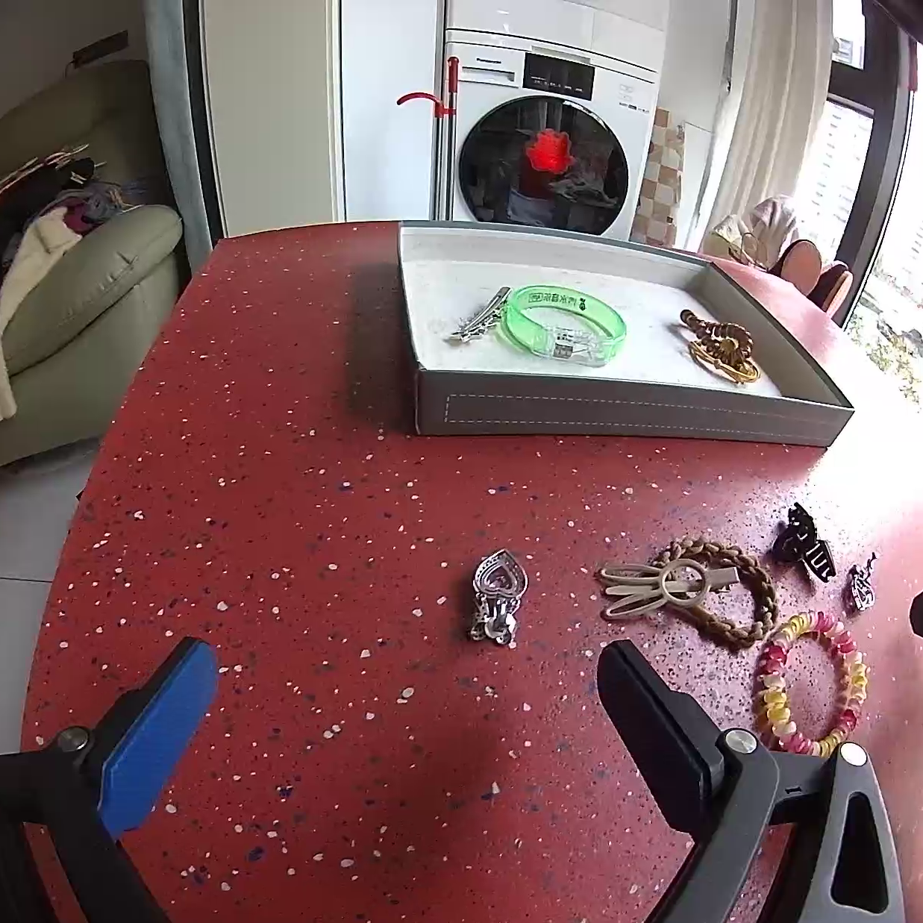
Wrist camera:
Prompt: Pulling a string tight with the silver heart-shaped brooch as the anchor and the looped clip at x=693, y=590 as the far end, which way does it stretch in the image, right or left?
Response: Right

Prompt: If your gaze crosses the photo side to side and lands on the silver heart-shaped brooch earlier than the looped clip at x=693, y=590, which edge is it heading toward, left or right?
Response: Right

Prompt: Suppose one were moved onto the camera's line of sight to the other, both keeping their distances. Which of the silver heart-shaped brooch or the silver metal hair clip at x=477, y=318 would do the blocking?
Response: The silver heart-shaped brooch

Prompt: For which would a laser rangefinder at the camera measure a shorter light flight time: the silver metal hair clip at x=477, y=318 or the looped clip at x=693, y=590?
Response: The looped clip

